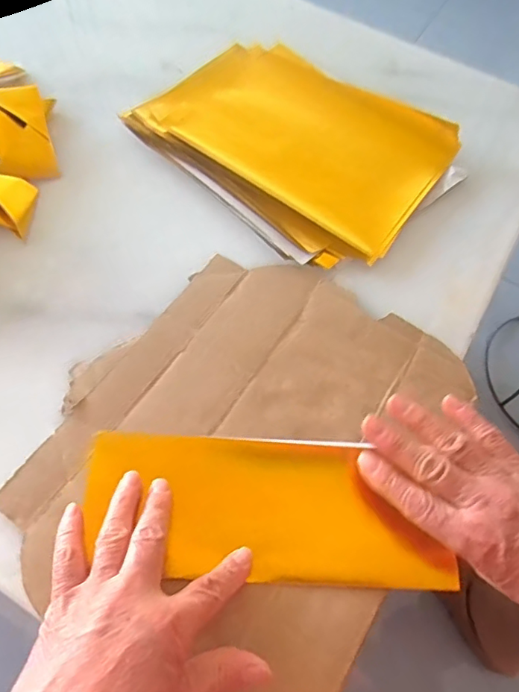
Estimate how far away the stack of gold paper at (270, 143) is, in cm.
51.9
